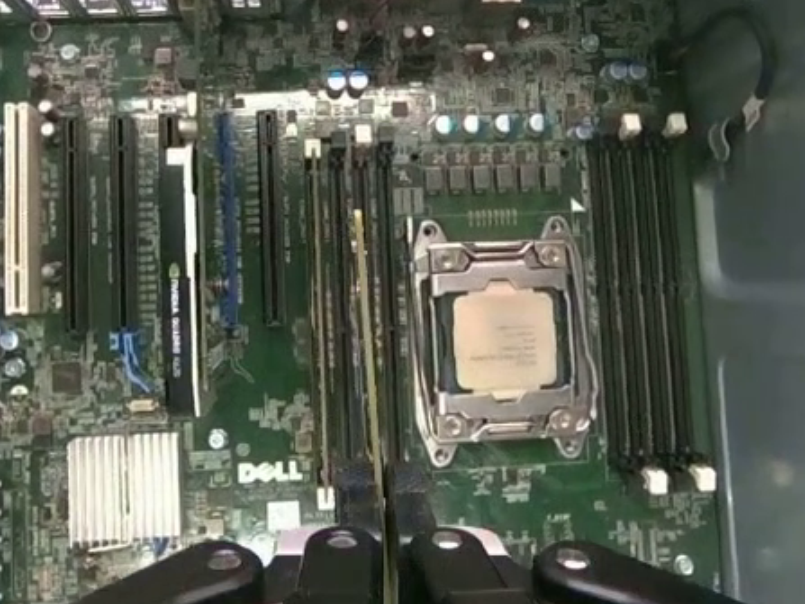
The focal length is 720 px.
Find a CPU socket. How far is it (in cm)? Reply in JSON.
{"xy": [501, 345], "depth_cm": 29.7}
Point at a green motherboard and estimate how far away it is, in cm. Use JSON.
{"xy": [244, 181], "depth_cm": 30.5}
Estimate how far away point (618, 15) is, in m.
0.32
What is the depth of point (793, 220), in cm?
25.8
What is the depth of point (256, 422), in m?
0.30
